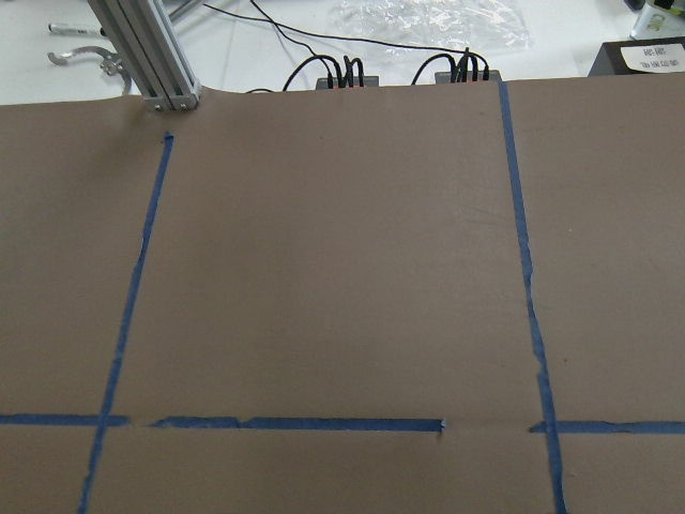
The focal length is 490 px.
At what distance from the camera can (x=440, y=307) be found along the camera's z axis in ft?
1.51

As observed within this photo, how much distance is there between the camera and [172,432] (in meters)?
0.43

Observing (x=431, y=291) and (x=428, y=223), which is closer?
(x=431, y=291)

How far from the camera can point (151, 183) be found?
0.54 metres

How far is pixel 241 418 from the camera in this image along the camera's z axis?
431mm

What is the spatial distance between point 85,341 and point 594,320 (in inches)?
18.64

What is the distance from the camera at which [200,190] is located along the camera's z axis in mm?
536

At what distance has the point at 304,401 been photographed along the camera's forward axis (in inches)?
17.06

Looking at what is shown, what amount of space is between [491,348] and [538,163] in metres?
0.21

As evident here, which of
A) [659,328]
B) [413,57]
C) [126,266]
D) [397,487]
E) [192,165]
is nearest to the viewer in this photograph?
[397,487]

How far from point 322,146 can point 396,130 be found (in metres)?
0.08

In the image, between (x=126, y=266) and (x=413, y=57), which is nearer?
(x=126, y=266)

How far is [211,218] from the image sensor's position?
0.52 meters

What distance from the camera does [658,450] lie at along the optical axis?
1.304 feet

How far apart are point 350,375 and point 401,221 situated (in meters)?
0.16

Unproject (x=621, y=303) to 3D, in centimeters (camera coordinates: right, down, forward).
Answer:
(25.3, 4.4, 45.1)

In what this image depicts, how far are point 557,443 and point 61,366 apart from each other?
1.460 feet

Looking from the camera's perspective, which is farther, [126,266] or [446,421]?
[126,266]

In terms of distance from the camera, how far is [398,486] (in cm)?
39.9

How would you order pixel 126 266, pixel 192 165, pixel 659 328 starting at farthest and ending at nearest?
pixel 192 165 → pixel 126 266 → pixel 659 328

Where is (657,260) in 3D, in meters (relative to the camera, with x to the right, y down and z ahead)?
(0.296, 0.005, 0.466)

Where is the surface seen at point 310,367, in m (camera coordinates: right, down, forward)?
(-0.030, 0.101, 0.445)

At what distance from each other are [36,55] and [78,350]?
57.3 cm
